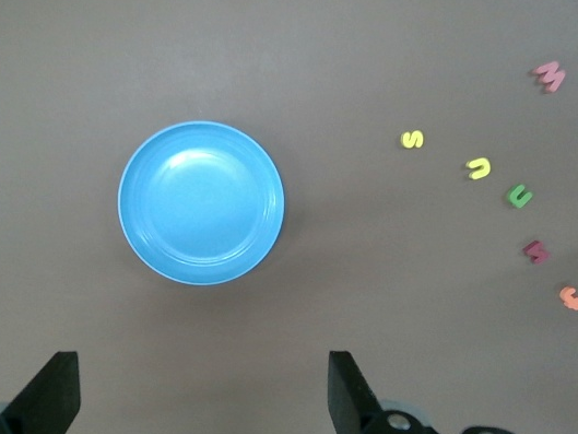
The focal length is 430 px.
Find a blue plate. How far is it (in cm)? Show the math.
Pixel: (200, 189)
Edge pixels: (118, 203), (283, 203)
Apparent size = 283 - 118 = 165 px
True size ≈ 19.7 cm
Depth = focal length · true size / apparent size = 430 · 19.7 / 165 = 51.3 cm
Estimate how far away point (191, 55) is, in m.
0.503
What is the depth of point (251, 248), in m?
0.519
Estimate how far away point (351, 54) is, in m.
0.503
